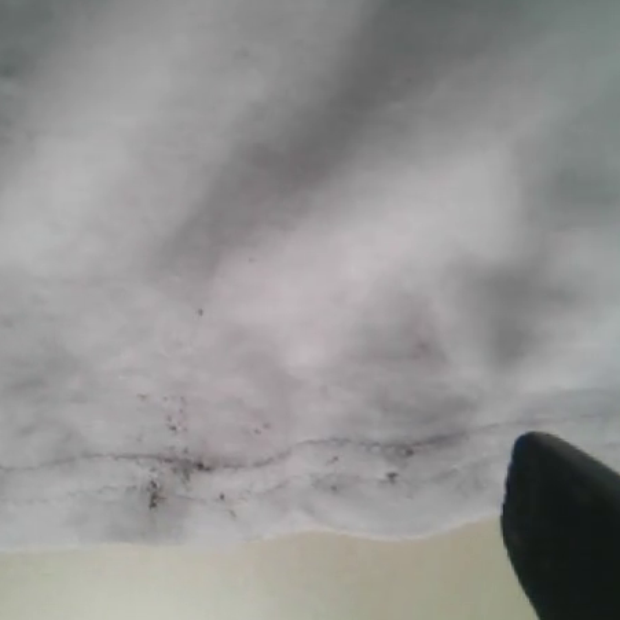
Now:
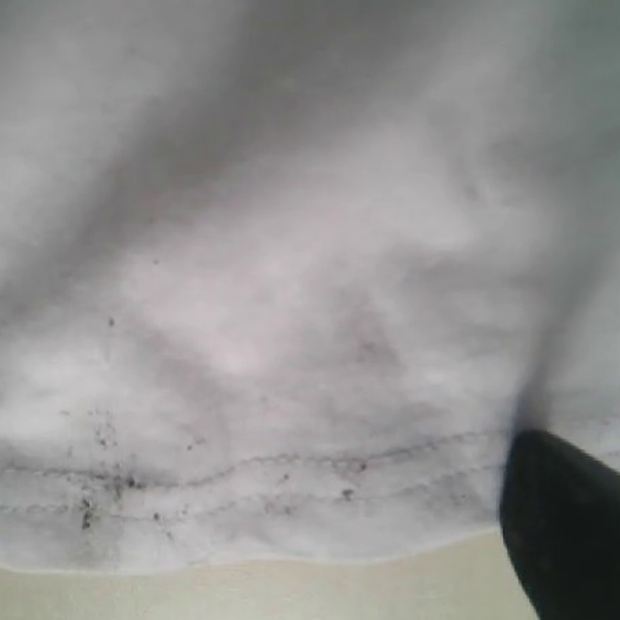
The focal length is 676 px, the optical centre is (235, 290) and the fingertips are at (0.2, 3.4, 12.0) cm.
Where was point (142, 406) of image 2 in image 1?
[216, 393]
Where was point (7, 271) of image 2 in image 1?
[105, 261]
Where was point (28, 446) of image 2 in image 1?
[101, 432]
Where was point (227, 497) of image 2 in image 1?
[283, 477]
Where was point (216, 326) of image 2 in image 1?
[291, 321]
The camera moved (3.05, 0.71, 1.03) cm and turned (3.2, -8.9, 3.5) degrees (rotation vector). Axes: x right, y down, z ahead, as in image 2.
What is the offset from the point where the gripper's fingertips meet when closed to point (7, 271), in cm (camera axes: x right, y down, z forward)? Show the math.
Same point in image 1: (105, 261)
Lens distortion: small
Without the rotation = (105, 261) rotated by (-3.2, 8.9, -3.5) degrees = (211, 304)
Parallax in x = 211 - 7 = 204 px
Pixels from centre = 211 - 235 = -24 px
Depth = (focal length × move right - pixels from centre × move ahead) / parallax = (676 × 3.05 - (-24) × 1.03) / 204 = (2061.8 - (-24.72)) / 204 = 2086.52 / 204 = 10.2 cm
Right of the camera = (x - centre x) × depth / focal length = (7 - 235) × 10.2 / 676 = -3.4 cm
Down from the camera = (y - centre y) × depth / focal length = (271 - 290) × 10.2 / 676 = -0.3 cm
Offset = (right, down, depth) - fingertips = (-3.4, -0.3, 10.2) - (0.2, 3.4, 12.0) = (-3.6, -3.7, -1.8) cm
Between the fingers? no
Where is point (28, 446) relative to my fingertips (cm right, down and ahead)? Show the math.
Same point in image 1: (101, 432)
Lens distortion: small
Without the rotation = (101, 432) rotated by (-3.2, 8.9, -3.5) degrees = (217, 474)
Parallax in x = 217 - 28 = 189 px
Pixels from centre = 217 - 235 = -18 px
Depth = (focal length × move right - pixels from centre × move ahead) / parallax = (676 × 3.05 - (-18) × 1.03) / 189 = (2061.8 - (-18.54)) / 189 = 2080.34 / 189 = 11.0 cm
Right of the camera = (x - centre x) × depth / focal length = (28 - 235) × 11.0 / 676 = -3.4 cm
Down from the camera = (y - centre y) × depth / focal length = (446 - 290) × 11.0 / 676 = 2.5 cm
Offset = (right, down, depth) - fingertips = (-3.4, 2.5, 11.0) - (0.2, 3.4, 12.0) = (-3.6, -0.9, -1.0) cm
Between the fingers? maybe
